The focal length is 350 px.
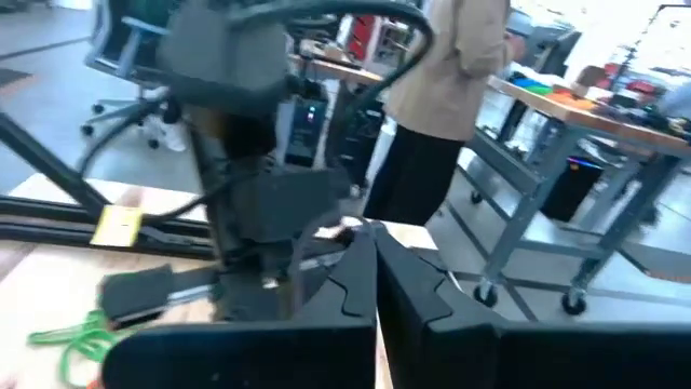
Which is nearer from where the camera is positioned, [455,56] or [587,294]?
[455,56]

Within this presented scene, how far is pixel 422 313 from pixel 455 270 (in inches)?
75.99

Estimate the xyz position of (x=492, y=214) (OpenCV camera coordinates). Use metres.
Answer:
(1.093, 0.166, 2.612)

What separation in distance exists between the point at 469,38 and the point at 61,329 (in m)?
1.238

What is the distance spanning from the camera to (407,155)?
1464mm

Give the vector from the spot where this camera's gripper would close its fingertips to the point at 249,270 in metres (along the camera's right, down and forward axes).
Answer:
(-0.069, 0.029, 0.105)

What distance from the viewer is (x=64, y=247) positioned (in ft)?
1.602

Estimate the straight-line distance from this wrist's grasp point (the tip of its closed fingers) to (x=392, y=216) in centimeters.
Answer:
150.8

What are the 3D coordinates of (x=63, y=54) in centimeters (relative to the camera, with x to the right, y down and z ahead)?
(-260.9, -126.8, 322.6)

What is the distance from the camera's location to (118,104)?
2.410 metres

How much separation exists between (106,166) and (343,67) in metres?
1.419

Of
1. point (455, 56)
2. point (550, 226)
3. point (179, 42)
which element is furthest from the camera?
point (550, 226)

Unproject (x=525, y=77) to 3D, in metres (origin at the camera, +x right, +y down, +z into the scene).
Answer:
(0.880, -0.563, 1.718)

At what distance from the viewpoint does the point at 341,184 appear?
20.1 centimetres

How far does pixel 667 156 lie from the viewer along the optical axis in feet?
4.819

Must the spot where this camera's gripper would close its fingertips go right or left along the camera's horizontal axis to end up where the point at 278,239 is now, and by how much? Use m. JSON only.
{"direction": "left", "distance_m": 0.049}

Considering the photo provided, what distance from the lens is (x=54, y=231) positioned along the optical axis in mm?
493

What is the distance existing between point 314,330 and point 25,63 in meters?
3.905

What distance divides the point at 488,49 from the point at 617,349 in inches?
50.73

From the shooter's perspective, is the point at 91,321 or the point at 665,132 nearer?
the point at 91,321

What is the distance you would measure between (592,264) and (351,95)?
1.539 meters

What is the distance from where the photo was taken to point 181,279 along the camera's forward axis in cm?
20.3

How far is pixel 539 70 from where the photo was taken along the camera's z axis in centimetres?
343.8

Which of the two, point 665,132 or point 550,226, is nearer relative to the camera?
point 665,132

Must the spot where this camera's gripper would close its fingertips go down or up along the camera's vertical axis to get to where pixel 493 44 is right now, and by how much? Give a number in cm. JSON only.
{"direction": "up", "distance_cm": 50.0}

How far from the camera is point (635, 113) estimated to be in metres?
1.514

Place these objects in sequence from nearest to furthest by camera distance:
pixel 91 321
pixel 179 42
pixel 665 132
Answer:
pixel 179 42
pixel 91 321
pixel 665 132
